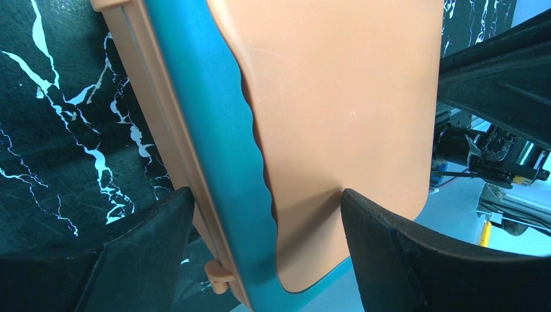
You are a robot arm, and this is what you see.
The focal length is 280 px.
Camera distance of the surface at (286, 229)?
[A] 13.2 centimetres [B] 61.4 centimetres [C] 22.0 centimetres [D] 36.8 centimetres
[A] 13.2 centimetres
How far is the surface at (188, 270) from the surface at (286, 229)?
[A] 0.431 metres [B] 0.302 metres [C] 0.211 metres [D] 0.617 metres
[C] 0.211 metres
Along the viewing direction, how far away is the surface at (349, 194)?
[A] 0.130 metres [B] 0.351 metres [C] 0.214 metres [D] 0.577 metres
[A] 0.130 metres
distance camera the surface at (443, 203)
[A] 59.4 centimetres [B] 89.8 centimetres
[A] 59.4 centimetres
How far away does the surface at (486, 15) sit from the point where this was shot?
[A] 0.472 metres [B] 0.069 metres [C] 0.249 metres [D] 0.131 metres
[A] 0.472 metres
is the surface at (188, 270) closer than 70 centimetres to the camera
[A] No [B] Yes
[B] Yes
